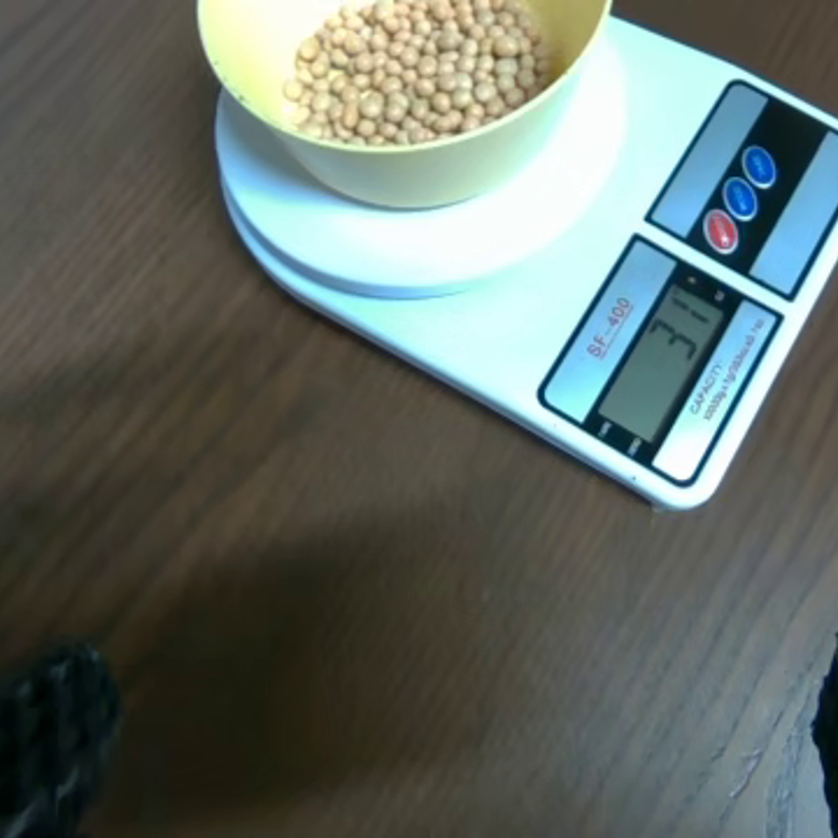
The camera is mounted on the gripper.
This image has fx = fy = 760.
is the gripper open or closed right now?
it looks open, with the dark fingers far apart at the two sides.
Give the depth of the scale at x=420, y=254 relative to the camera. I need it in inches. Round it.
9 in
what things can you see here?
digital scale, yellow bowl, dried peas or beans, wooden table, gripper tips
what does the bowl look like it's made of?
it seems to be made of plastic.
